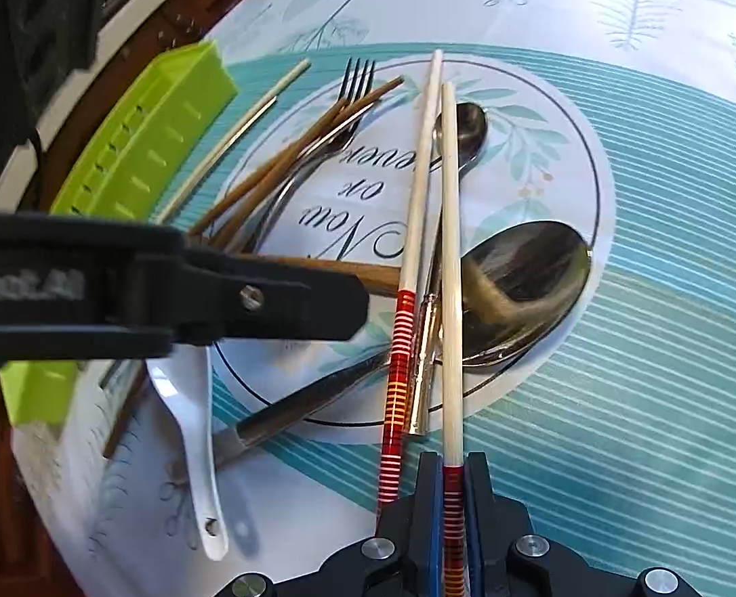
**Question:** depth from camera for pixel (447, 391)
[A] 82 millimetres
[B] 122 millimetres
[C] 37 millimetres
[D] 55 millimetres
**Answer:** [B]

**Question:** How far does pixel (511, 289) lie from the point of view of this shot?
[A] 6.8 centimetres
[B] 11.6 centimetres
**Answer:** [B]

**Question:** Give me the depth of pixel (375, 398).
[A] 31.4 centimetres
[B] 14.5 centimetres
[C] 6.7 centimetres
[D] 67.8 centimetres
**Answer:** [B]

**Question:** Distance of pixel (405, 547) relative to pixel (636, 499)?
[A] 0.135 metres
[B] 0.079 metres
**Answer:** [B]

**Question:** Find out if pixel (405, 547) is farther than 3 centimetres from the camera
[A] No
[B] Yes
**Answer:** [B]

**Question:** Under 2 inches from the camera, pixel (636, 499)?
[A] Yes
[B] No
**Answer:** [B]

